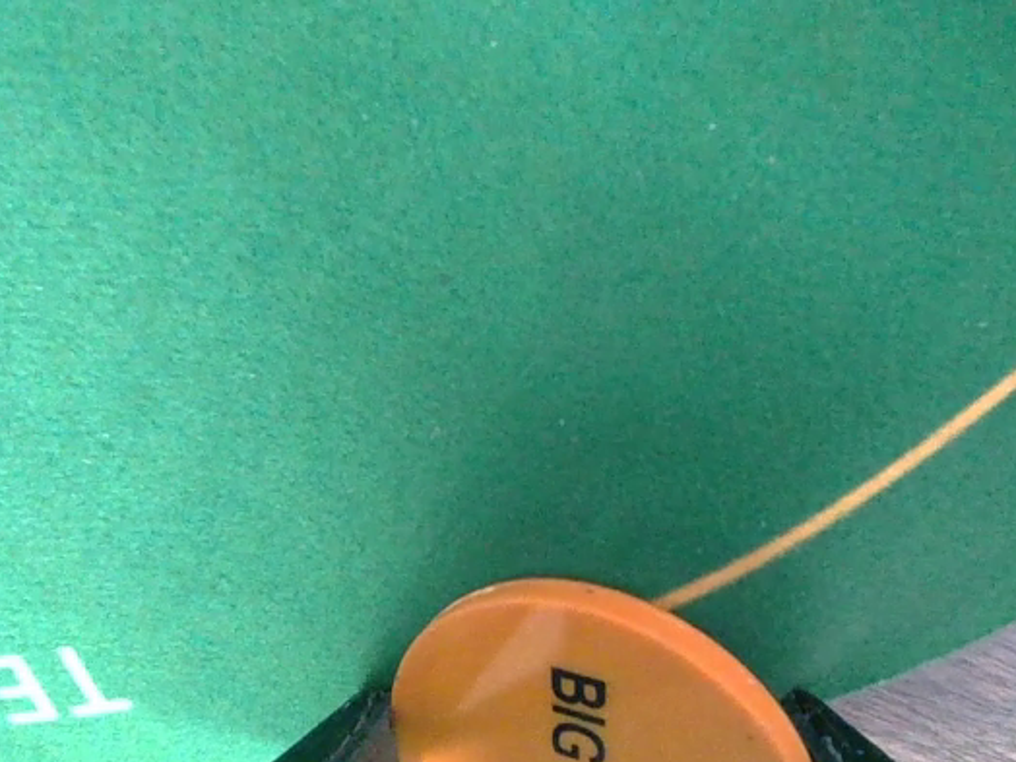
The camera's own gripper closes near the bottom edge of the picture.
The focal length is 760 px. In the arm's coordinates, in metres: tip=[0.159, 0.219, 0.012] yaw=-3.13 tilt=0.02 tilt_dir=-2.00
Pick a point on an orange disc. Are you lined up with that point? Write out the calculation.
Orange disc: at (598, 761)
Where the gripper would land: (586, 738)
Gap right in the image ≈ 0.001 m
Gap up in the image ≈ 0.010 m (measured parallel to the ground, though from here the point appears below the landing spot)
Image right, in the arm's axes = (cos(yaw), sin(yaw)) = (cos(-3.13), sin(-3.13)) = (-1.000, -0.012)
Image up, in the arm's axes = (-sin(yaw), cos(yaw)) = (0.012, -1.000)
Move = gap right × image right + gap up × image up = 0.001 × (-1.000, -0.012) + 0.010 × (0.012, -1.000) = (-0.001, -0.010) m
Target = tip + move = (0.159, 0.219) + (-0.001, -0.010) = (0.158, 0.209) m
Length of the move = √((-0.001)² + (-0.010)²) = 0.010 m
Lined up (within 0.02 m)? 0.010 < 0.02, so yes
